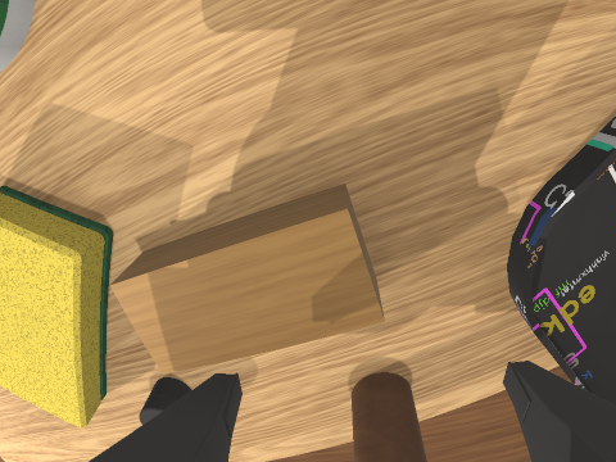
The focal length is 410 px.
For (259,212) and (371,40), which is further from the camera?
(259,212)

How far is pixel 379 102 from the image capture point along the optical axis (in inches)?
4.79

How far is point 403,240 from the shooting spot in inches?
5.41

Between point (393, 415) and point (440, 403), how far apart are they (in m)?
0.043

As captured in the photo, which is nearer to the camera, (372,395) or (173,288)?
(173,288)

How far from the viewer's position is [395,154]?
0.127 meters

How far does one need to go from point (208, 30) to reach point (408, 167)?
3.12 inches

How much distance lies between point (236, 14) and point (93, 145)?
0.227 ft

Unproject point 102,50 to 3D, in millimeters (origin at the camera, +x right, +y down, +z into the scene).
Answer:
(-73, -62, 120)

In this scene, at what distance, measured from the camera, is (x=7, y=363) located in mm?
142

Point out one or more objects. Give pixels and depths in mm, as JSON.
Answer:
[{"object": "sponge", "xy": [40, 299], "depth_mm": 127}, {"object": "cylinder", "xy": [385, 420], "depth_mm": 132}, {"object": "block", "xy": [253, 284], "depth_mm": 116}]

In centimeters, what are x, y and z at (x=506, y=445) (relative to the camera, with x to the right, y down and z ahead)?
(10.2, 11.4, 17.5)

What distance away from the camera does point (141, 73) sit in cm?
12.3

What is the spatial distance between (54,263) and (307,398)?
115 millimetres

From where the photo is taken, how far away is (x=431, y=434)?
0.565 feet

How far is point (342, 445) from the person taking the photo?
0.582ft

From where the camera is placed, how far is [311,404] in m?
0.167
